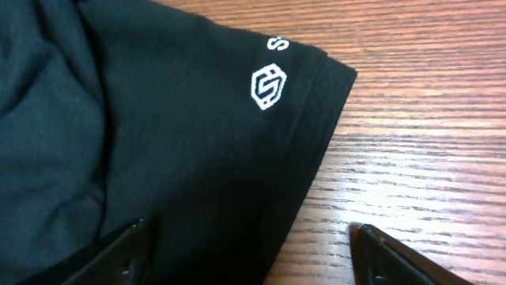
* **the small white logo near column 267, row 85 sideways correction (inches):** right by 0.3
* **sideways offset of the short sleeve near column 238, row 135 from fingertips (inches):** left by 0.2
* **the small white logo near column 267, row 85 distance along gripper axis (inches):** 1.7
